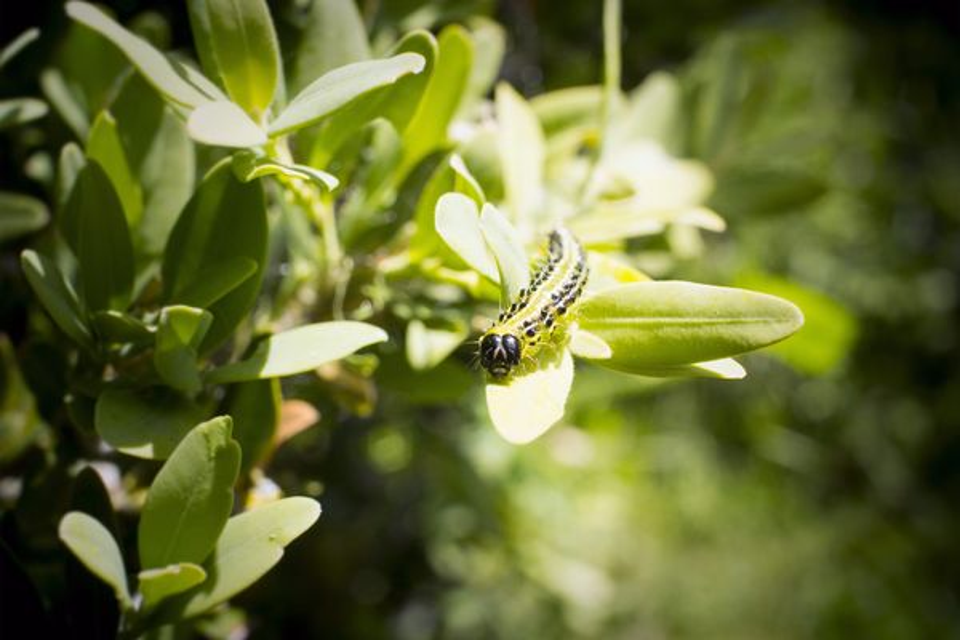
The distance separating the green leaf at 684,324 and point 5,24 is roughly 11.5 centimeters.
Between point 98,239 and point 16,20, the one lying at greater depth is point 16,20.
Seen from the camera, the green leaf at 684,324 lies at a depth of 12.9 centimeters.
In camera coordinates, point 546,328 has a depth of 13.8 centimeters.
